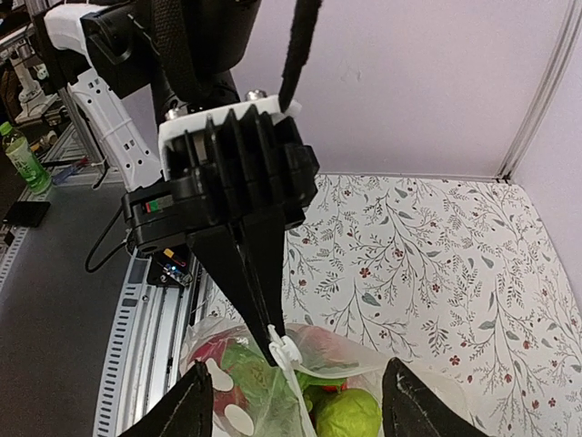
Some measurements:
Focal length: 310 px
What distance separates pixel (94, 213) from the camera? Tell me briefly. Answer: 0.577 meters or so.
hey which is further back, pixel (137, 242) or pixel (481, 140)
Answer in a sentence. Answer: Pixel (481, 140), it's more distant.
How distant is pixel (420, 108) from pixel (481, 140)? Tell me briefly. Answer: Somewhere around 0.197 meters.
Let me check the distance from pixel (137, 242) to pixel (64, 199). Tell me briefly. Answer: Somewhere around 0.680 meters.
